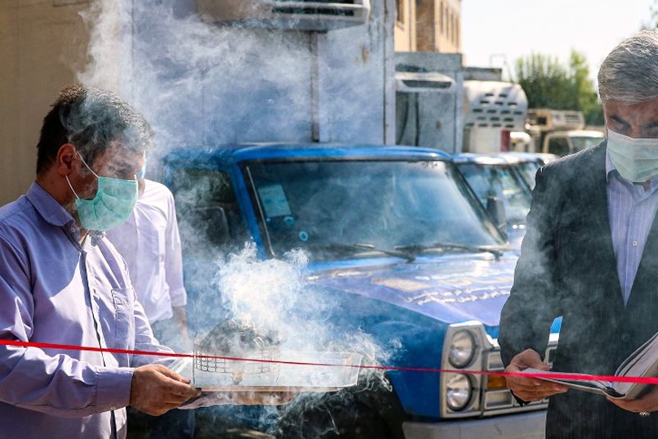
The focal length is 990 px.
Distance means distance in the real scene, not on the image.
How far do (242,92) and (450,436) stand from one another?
332cm

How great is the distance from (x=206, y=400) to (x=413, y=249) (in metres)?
3.30

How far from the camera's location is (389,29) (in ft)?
26.0

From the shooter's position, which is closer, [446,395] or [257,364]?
[257,364]

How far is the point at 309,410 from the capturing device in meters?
4.96

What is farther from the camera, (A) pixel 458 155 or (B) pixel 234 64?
(A) pixel 458 155

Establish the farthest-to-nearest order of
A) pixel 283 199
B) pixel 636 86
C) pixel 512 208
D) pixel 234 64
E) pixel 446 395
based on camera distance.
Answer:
pixel 512 208, pixel 234 64, pixel 283 199, pixel 446 395, pixel 636 86

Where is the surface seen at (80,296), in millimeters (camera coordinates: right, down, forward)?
(-642, 198, 2569)

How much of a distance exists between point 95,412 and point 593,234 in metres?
1.39

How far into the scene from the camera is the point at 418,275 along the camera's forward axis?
5260 millimetres

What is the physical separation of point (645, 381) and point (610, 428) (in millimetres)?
353

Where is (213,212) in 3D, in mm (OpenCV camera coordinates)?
(-675, -38, 5795)

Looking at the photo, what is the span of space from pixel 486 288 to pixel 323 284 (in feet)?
2.77

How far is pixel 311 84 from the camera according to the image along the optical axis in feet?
24.2

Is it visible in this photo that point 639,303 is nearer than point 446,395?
Yes

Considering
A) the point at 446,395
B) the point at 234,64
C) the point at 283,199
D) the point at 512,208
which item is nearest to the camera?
the point at 446,395

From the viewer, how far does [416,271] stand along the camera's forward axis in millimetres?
5342

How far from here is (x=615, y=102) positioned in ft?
8.71

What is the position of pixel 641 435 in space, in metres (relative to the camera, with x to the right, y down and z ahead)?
(0.83, 0.57, 2.62)

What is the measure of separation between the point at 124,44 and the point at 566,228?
4.47 metres

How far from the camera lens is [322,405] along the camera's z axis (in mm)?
4910

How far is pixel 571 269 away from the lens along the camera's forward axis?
2.75 metres

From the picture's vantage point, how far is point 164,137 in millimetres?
6679
